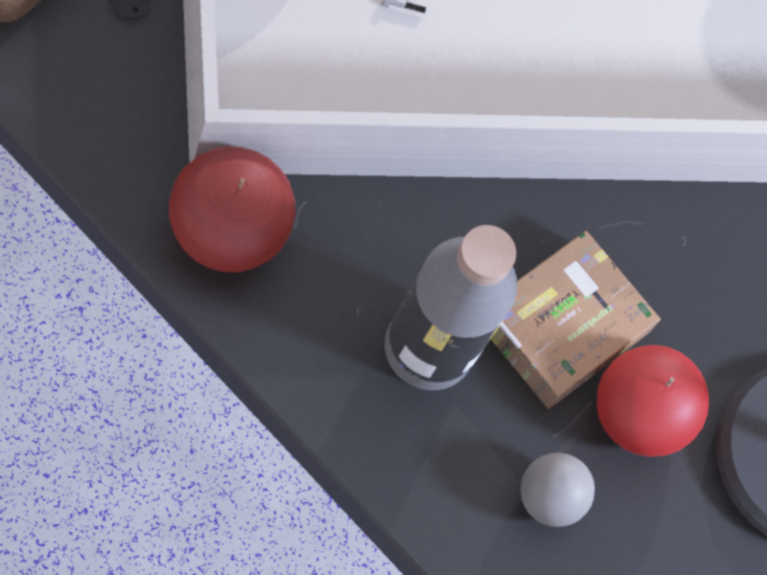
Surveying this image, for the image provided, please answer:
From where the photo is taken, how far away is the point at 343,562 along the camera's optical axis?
2.452 m

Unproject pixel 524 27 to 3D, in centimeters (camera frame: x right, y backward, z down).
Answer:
(8.9, -163.1, -16.4)

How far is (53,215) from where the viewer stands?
2.519 metres

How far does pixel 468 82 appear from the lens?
63.36 inches

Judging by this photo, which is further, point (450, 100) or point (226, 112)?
point (450, 100)

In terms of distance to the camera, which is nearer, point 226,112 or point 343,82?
point 226,112

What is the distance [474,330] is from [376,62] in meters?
0.237

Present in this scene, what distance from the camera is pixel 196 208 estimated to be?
1.485m

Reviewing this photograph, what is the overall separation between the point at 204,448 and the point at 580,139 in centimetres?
99.4

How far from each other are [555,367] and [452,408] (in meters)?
0.066

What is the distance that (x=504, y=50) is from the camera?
1.622 m

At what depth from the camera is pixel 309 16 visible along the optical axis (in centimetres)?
160.5

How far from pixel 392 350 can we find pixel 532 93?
20.3 centimetres

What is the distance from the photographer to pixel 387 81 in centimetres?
159.9

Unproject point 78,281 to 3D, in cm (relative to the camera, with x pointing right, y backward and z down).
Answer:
(-29.5, -250.0, -0.6)

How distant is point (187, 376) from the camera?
97.93 inches

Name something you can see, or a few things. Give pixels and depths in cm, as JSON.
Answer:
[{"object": "ball", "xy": [557, 490], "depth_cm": 148.5}, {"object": "bottle", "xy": [453, 309], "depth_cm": 142.7}]
